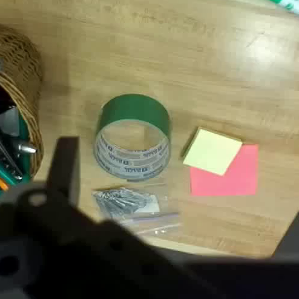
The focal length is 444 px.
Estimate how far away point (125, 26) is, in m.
0.438
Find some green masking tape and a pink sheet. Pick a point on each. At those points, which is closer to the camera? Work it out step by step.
Green masking tape: pixel (135, 109), depth ≈ 46.0 cm
Pink sheet: pixel (241, 178), depth ≈ 52.6 cm
Depths: 46.0 < 52.6
Answer: green masking tape
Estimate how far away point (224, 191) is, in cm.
54.0
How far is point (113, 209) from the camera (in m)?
0.575
